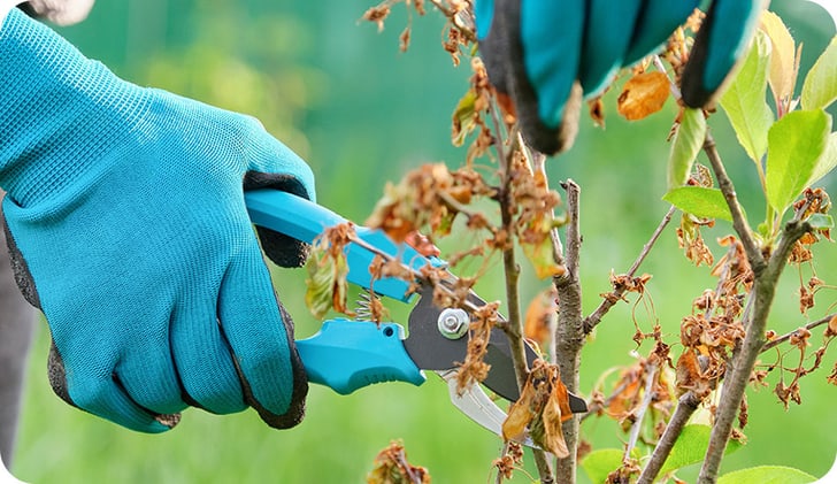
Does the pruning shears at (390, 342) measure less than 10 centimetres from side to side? yes
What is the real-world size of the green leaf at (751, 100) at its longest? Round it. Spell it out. four centimetres
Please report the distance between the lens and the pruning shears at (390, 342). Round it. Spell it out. fifty-five centimetres
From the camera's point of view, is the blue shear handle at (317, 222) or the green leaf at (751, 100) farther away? the blue shear handle
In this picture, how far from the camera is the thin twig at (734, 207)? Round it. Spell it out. forty-seven centimetres
